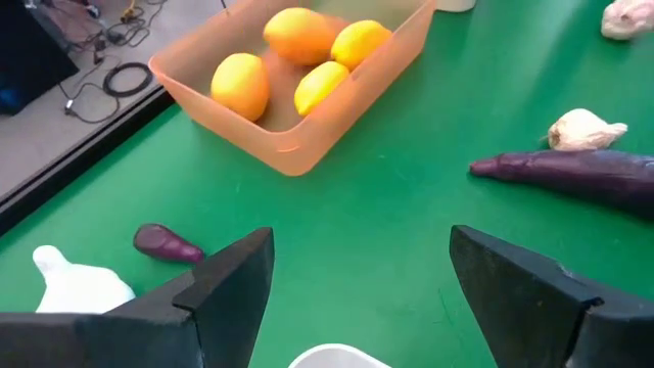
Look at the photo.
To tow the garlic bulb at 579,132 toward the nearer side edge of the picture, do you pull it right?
yes

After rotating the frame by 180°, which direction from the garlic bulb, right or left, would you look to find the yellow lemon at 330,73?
right

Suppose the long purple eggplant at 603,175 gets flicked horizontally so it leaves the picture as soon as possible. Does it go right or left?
right

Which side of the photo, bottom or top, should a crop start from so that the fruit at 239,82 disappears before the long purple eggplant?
top

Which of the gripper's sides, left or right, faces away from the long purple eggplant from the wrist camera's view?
left

